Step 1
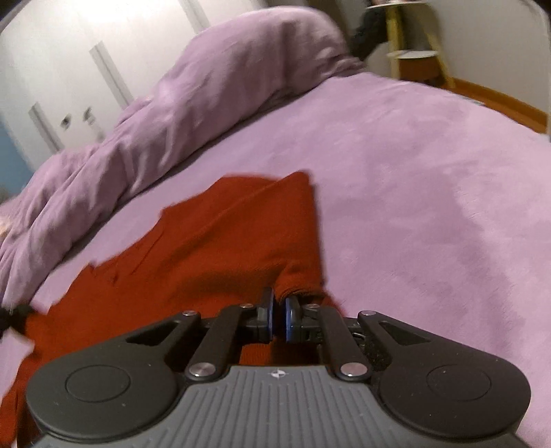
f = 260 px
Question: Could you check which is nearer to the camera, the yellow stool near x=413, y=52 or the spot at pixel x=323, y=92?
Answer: The spot at pixel x=323, y=92

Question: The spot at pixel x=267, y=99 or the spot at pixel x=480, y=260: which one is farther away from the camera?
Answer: The spot at pixel x=267, y=99

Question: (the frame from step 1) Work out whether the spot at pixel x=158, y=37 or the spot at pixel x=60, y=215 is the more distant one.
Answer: The spot at pixel x=158, y=37

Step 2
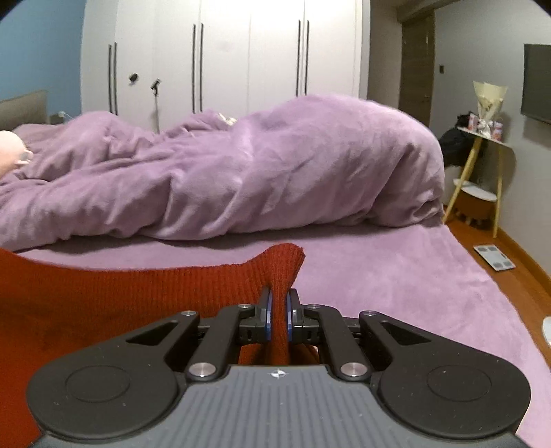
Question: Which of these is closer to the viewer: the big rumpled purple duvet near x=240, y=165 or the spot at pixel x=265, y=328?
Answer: The spot at pixel x=265, y=328

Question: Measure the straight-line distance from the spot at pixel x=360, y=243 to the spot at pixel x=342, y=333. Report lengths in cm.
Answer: 37.0 centimetres

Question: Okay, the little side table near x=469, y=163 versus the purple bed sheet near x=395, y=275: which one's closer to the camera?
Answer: The purple bed sheet

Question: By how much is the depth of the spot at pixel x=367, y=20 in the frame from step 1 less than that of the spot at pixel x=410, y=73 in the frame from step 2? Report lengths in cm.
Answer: 109.7 centimetres

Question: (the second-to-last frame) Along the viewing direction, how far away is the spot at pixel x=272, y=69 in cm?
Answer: 43.6 centimetres

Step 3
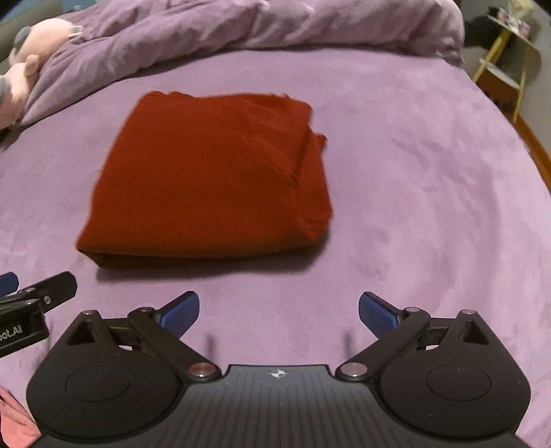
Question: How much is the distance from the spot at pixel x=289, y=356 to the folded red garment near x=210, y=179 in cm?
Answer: 15.5 centimetres

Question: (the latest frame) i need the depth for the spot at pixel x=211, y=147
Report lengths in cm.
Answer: 22.7 centimetres

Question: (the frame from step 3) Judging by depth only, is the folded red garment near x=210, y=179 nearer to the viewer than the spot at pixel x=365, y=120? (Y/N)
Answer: Y

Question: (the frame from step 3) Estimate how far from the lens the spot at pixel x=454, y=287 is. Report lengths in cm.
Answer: 18.9 centimetres

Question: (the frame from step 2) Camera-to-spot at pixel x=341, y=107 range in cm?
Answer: 41.9 centimetres

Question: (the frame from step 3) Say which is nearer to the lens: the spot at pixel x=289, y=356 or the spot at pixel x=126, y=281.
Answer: The spot at pixel x=289, y=356

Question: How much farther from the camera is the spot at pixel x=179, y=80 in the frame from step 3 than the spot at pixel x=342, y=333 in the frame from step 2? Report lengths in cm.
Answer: 34.6 centimetres

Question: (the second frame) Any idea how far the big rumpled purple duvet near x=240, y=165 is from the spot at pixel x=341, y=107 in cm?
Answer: 21.3 centimetres

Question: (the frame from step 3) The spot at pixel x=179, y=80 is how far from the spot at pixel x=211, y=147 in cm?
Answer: 32.7 centimetres

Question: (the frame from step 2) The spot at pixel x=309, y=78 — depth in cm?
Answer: 164.3 centimetres

